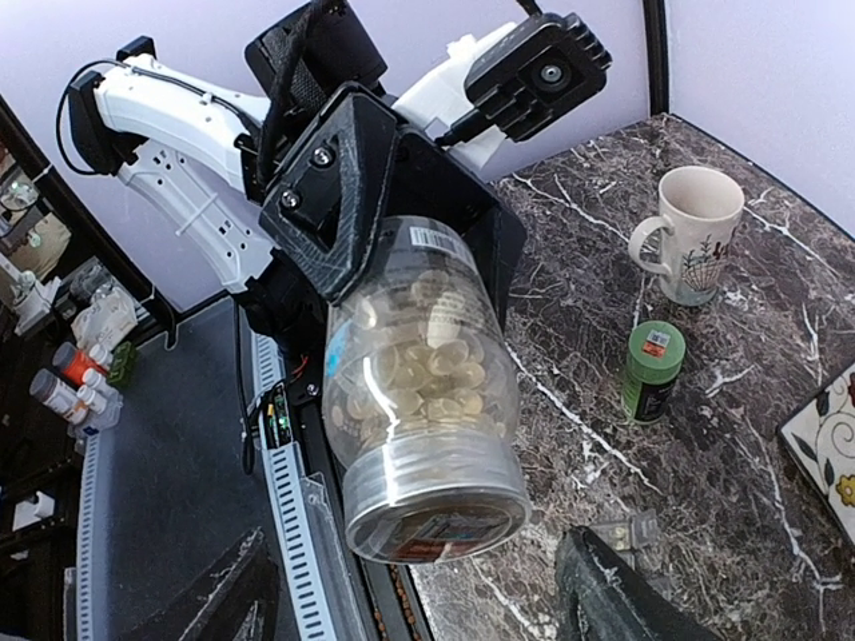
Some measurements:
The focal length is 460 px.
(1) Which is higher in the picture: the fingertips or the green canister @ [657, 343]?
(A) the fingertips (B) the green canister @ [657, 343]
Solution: (B)
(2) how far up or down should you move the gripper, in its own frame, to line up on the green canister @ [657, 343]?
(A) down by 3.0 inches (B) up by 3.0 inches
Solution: (A)
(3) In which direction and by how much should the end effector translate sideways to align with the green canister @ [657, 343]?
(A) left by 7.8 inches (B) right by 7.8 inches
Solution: (B)
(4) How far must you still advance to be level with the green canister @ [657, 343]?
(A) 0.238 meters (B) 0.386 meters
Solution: (A)
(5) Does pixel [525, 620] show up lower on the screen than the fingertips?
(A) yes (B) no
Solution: (A)
